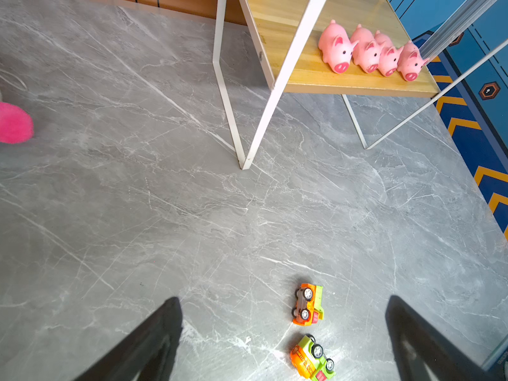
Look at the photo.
Query: How far do the fingertips need to slide left or right to match up with the orange-and-green truck @ x=315, y=367 (inches)? Reply in plain English.
Result: For the orange-and-green truck @ x=315, y=367: 1.4 inches right.
Query: Would the hand remain short of the orange-and-green truck @ x=315, y=367 following a 7 inches forward move along its axis?
Result: no
